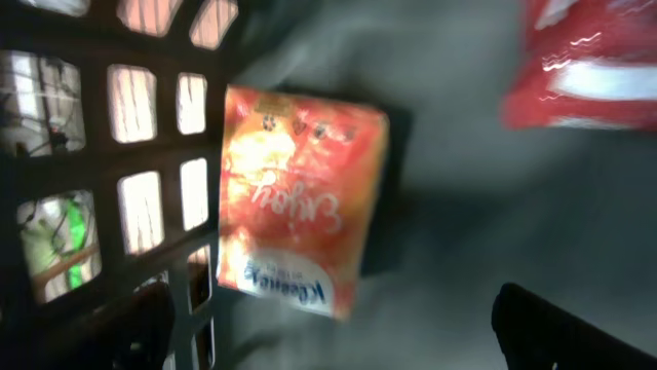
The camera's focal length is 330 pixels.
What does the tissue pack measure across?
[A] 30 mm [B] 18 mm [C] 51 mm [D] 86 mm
[C]
